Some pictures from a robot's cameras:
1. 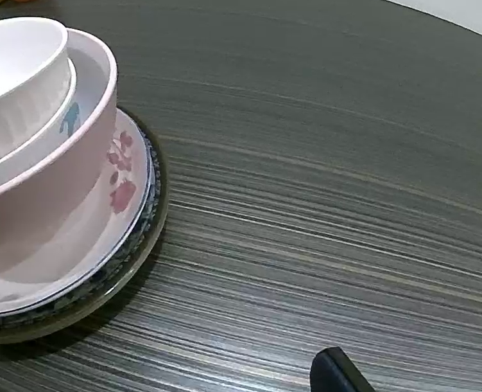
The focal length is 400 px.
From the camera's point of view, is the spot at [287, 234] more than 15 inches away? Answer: No
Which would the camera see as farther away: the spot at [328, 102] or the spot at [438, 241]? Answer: spot at [328, 102]
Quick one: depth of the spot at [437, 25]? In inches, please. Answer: 18.6
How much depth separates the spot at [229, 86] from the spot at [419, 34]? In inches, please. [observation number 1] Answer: 4.4
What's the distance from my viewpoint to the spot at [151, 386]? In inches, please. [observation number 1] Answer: 7.0
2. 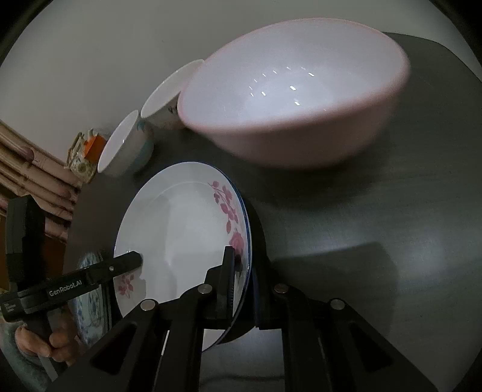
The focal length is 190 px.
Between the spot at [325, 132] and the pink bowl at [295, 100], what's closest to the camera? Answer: spot at [325, 132]
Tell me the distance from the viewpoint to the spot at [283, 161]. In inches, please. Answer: 3.7
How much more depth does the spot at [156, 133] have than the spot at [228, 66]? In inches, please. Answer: 6.6
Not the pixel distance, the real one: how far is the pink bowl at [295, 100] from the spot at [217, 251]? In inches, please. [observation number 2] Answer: 5.8
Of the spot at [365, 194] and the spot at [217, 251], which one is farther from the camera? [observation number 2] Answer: spot at [217, 251]
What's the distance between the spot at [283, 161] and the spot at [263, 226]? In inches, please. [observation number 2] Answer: 2.4
